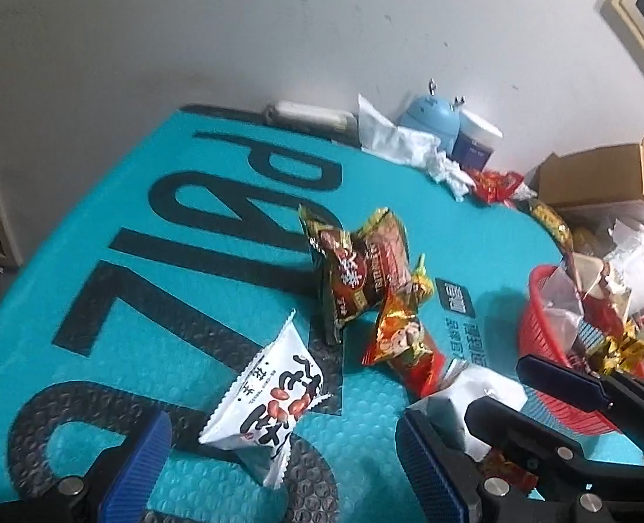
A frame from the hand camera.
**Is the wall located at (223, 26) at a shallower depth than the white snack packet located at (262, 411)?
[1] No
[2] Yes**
1

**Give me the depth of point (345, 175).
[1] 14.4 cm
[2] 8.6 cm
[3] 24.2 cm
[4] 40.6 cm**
4

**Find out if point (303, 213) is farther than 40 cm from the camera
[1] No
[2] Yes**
1

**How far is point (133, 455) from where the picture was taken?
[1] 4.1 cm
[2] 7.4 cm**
2

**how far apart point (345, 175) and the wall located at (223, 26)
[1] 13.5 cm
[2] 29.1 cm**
2

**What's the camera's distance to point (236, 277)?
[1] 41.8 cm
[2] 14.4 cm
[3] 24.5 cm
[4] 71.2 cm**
3

